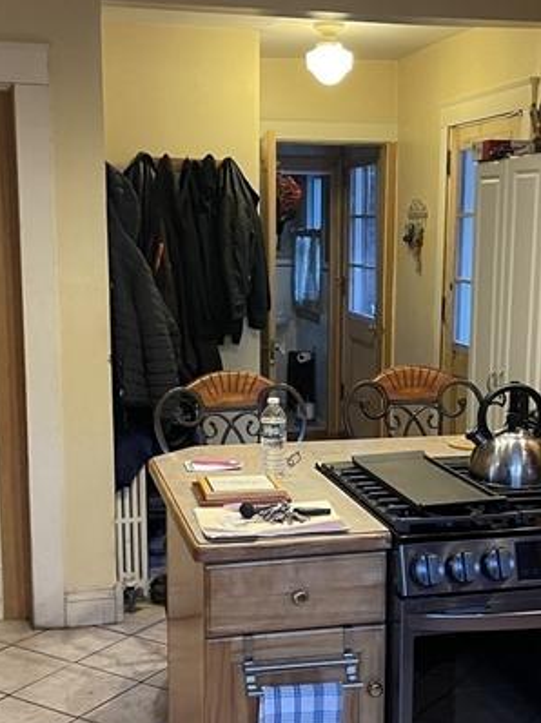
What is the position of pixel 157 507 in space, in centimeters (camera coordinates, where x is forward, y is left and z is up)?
(491, 53, -69)

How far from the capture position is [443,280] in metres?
5.51

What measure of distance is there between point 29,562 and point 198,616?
84.0 inches

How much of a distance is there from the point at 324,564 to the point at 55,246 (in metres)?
2.12

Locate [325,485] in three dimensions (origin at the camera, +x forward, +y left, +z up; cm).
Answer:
(243, -13, -29)

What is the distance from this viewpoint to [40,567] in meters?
3.93

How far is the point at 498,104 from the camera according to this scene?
189 inches

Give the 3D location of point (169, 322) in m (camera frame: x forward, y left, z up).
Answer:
(4.24, 0.41, 0.16)

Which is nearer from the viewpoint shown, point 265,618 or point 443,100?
point 265,618

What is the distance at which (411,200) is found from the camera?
6036 millimetres

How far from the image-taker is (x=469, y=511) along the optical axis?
2125mm

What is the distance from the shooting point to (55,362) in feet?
12.5

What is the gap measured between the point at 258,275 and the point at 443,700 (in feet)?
10.6

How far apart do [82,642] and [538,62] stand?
3.04 metres

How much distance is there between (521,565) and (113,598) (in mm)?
2320

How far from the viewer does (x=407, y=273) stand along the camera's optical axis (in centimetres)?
611

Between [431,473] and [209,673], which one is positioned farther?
[431,473]

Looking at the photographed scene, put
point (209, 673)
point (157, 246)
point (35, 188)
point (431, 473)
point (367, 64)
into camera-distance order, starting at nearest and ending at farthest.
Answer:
point (209, 673) < point (431, 473) < point (35, 188) < point (157, 246) < point (367, 64)

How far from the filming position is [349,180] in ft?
23.4

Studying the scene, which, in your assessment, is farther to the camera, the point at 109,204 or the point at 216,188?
the point at 216,188

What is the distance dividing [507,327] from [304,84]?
3002 millimetres

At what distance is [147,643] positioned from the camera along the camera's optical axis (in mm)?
3796

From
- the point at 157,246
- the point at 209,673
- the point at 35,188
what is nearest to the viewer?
the point at 209,673
